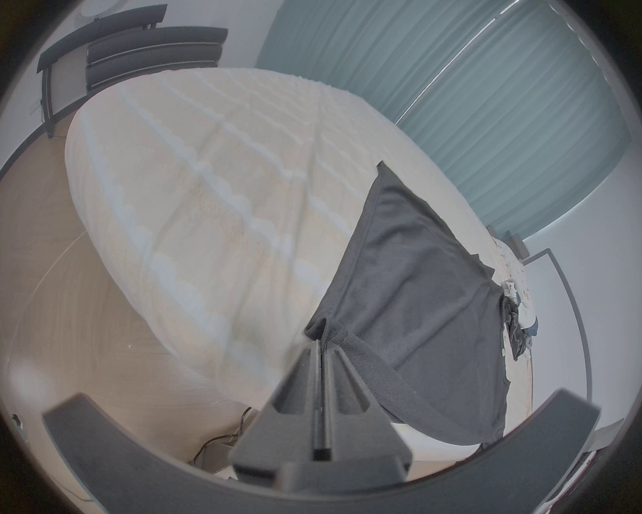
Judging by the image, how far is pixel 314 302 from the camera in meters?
0.130

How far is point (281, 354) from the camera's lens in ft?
0.341

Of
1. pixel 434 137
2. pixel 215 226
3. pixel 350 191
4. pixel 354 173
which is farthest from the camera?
pixel 434 137

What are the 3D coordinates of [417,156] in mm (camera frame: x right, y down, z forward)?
(455, -471, 685)

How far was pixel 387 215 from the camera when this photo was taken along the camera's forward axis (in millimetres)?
234

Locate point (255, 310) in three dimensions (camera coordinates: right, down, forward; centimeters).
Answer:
(-4.3, 3.5, 10.8)

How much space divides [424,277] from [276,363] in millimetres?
211

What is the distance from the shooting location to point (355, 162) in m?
0.281

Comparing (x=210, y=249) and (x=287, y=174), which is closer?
(x=210, y=249)

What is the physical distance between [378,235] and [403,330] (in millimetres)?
110

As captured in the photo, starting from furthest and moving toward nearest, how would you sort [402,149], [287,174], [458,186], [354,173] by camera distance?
1. [458,186]
2. [402,149]
3. [354,173]
4. [287,174]

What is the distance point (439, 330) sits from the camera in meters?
0.186

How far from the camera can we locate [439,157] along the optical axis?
3.832 feet

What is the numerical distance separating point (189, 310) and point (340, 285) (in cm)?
11.4

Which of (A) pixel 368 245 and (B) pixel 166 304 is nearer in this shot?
(B) pixel 166 304

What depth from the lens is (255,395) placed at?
97 millimetres

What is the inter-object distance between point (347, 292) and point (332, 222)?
0.077m

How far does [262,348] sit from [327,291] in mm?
66

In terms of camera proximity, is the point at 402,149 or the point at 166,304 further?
the point at 402,149

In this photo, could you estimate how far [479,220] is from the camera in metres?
1.027

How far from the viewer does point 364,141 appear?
0.372m

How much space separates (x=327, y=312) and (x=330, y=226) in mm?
88

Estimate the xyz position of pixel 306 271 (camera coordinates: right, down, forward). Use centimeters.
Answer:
(-1.1, 1.2, 13.9)
